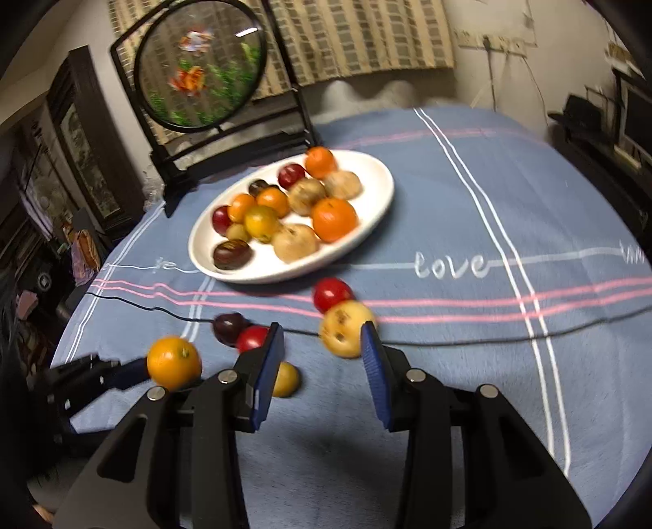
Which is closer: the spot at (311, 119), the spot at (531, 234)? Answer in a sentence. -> The spot at (311, 119) and the spot at (531, 234) differ in depth, and the closer of them is the spot at (531, 234).
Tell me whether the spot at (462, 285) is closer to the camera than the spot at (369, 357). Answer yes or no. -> no
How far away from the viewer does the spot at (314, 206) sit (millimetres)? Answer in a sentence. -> The spot at (314, 206) is at a depth of 274 mm.
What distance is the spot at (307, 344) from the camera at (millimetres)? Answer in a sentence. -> In camera coordinates, the spot at (307, 344) has a depth of 182 mm.
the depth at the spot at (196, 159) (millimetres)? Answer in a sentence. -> The z-distance from the camera to the spot at (196, 159) is 1152 mm.
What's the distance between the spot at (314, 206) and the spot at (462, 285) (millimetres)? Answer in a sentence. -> In the real scene, the spot at (314, 206) and the spot at (462, 285) are separated by 176 mm, point to point.
